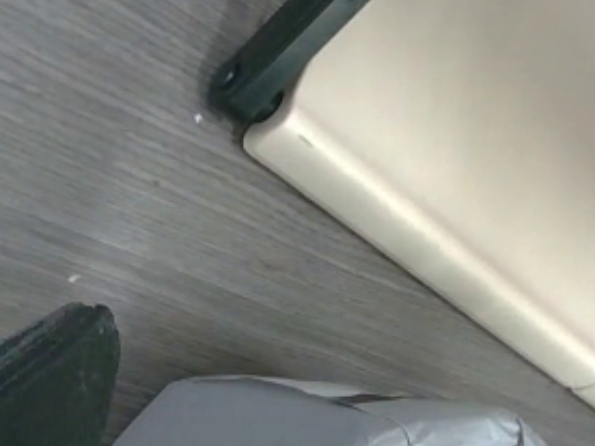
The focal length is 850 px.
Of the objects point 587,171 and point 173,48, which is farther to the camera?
point 587,171

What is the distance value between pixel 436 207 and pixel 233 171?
0.278ft

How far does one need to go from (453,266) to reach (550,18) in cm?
13.6

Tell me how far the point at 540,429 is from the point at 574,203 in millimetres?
117

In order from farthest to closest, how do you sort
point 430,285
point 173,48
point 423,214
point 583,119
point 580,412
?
point 580,412, point 583,119, point 430,285, point 423,214, point 173,48

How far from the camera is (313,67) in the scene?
308mm

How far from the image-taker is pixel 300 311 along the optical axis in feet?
1.10

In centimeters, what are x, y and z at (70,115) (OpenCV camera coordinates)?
(-7.3, -3.5, 28.1)

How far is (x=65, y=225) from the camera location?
0.916 feet

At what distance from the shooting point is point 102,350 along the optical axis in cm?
14.5

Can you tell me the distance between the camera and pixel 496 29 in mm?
371

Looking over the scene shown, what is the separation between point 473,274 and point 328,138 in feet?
0.31

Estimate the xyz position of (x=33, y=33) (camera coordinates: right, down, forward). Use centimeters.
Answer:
(-8.3, -6.0, 27.4)

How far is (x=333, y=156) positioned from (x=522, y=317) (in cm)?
13.0

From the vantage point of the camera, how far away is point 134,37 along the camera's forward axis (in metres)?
0.29

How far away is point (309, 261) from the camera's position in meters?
0.34

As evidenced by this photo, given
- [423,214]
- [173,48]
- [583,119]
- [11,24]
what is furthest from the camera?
[583,119]

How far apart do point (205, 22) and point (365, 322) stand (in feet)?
0.45

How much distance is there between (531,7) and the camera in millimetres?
386

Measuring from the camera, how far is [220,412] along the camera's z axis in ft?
0.84

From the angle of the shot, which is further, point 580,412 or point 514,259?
point 580,412

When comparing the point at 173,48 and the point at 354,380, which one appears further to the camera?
the point at 354,380

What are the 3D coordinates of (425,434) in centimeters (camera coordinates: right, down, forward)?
(3.4, 5.6, 22.1)
